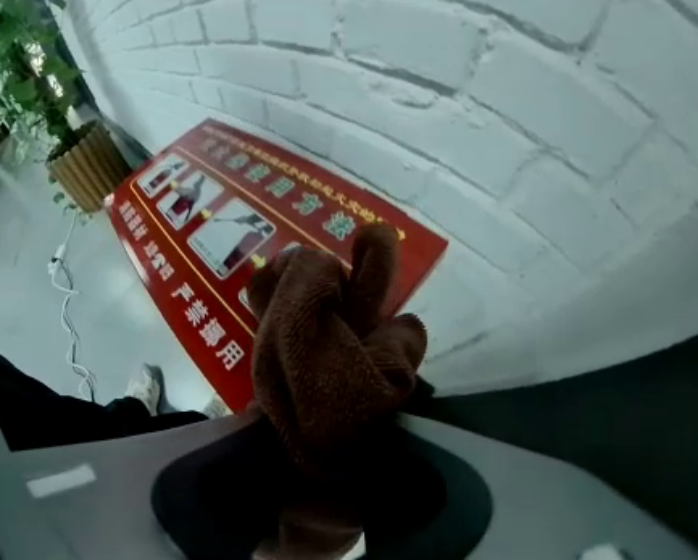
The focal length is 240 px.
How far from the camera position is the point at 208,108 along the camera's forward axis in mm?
365

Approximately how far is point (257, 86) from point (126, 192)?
209 mm

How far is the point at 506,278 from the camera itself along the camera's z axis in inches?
8.83

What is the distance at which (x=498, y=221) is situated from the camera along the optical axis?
0.641 ft

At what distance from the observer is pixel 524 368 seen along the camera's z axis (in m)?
0.278

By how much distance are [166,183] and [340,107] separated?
0.198 metres

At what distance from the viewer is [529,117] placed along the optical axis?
0.426 ft

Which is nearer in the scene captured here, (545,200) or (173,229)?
(545,200)

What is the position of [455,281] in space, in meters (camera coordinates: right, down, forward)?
(0.125, 0.001, 0.277)

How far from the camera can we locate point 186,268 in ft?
0.551

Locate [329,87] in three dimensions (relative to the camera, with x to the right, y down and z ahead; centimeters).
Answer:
(-1.6, -18.9, 20.8)

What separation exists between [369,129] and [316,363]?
0.738ft

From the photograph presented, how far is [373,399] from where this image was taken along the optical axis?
0.253 feet

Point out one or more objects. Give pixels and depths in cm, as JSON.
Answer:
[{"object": "brown cloth", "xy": [332, 341], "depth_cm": 8.3}]

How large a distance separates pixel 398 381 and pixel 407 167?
20.0 cm

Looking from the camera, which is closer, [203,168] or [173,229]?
[173,229]

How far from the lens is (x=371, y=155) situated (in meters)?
0.239
